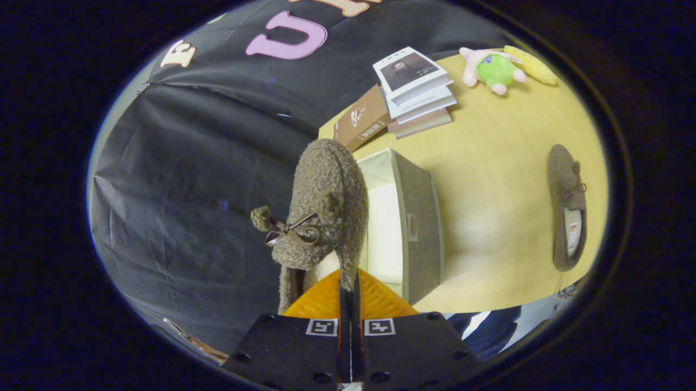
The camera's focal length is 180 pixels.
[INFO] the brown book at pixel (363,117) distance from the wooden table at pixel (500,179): 0.429 metres
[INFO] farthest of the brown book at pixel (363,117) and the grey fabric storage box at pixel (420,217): the brown book
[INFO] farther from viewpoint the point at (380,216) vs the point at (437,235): the point at (380,216)
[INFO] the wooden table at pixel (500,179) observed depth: 0.254 metres
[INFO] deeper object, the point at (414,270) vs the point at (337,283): the point at (414,270)
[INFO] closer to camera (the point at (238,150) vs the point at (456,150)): the point at (456,150)
